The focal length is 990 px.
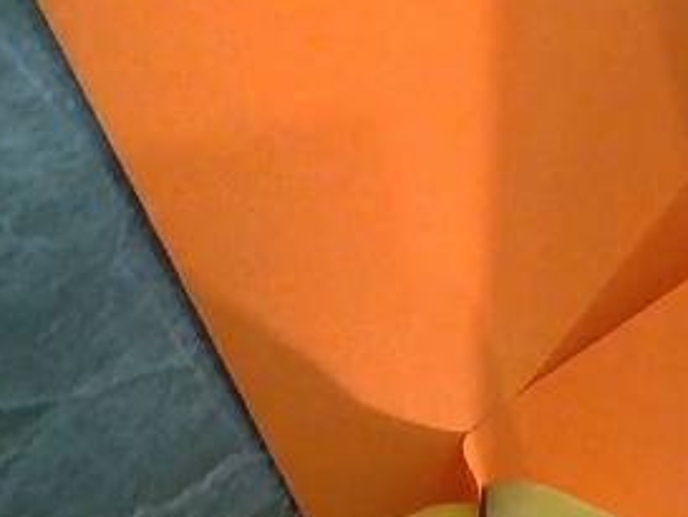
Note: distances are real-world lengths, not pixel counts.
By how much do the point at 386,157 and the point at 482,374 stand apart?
2.3 cm

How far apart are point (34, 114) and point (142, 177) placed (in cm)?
1.0

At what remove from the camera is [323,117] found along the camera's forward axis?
0.312ft

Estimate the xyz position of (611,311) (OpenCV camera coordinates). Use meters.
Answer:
(0.029, 0.006, 0.104)

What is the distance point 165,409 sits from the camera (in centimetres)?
8.8

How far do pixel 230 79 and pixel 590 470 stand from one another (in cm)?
5.3

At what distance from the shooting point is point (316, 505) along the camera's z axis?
0.302ft

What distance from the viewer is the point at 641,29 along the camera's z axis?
0.11 metres

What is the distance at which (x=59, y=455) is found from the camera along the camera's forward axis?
8.5 centimetres

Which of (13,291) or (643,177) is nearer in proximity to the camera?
(13,291)

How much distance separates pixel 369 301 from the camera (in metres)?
0.10

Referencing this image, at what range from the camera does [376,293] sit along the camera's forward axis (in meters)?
0.10

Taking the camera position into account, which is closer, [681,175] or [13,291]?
[13,291]

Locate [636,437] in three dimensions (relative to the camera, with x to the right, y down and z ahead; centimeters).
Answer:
(3.1, 1.9, 10.3)

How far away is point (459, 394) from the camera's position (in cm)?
9.8

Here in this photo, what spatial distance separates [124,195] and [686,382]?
0.201ft

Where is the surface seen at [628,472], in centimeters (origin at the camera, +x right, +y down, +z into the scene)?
(3.0, 2.2, 10.2)

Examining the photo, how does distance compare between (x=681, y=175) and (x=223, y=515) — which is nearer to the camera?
(x=223, y=515)

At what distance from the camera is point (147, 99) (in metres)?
0.09

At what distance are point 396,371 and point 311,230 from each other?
16 mm
